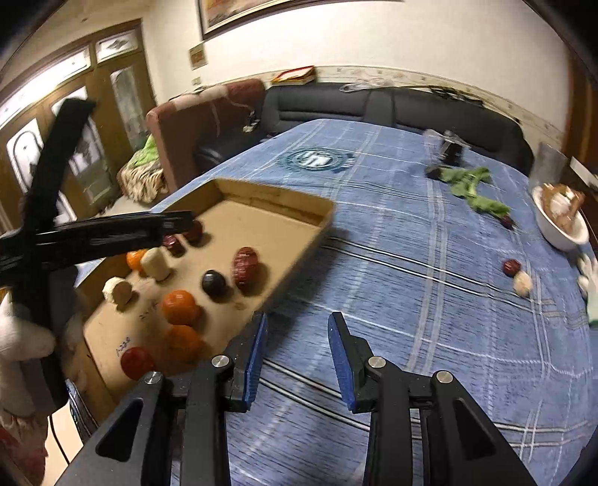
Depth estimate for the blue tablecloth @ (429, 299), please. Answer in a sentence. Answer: The blue tablecloth @ (429, 299) sits 19.1 centimeters from the camera.
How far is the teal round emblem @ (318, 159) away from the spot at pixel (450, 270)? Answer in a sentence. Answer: The distance separating the teal round emblem @ (318, 159) and the spot at pixel (450, 270) is roughly 32.4 centimeters.
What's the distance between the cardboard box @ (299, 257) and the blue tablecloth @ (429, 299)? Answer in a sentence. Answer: The distance from the cardboard box @ (299, 257) to the blue tablecloth @ (429, 299) is 13.2 centimeters.
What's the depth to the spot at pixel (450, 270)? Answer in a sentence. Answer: The spot at pixel (450, 270) has a depth from the camera of 21.0 centimeters.
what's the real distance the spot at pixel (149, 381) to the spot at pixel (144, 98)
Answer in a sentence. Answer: The segment joining the spot at pixel (149, 381) and the spot at pixel (144, 98) has a length of 373.0 centimeters.
